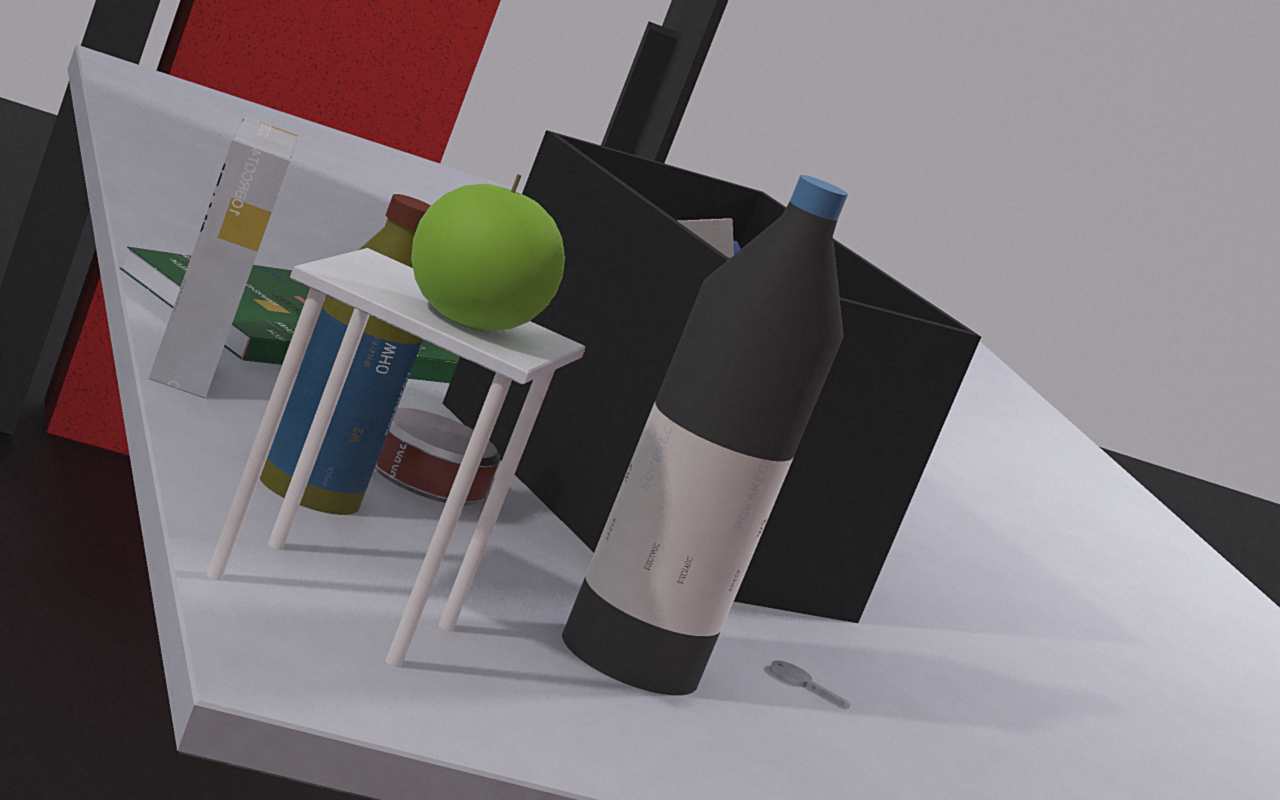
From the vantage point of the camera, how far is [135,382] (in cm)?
175.9

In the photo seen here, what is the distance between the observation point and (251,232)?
5.721 feet

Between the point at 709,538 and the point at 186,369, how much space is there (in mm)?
422

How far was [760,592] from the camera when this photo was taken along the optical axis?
1.798m

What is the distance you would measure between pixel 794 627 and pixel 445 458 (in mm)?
262

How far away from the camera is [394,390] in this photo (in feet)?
5.378

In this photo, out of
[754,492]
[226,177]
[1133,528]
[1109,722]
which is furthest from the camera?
[1133,528]

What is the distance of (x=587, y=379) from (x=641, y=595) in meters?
0.303

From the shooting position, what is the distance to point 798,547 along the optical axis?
1798mm

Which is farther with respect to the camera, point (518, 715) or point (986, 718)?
point (986, 718)

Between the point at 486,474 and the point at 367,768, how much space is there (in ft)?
1.457

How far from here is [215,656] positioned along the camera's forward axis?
53.97 inches

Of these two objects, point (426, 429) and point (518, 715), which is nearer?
point (518, 715)

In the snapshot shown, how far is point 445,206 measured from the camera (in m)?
1.416

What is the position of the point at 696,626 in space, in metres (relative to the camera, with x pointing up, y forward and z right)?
(-0.133, 1.560, 0.033)

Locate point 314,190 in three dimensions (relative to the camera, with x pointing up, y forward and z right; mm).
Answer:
(197, 2503, -307)

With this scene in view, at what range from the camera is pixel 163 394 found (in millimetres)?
1748
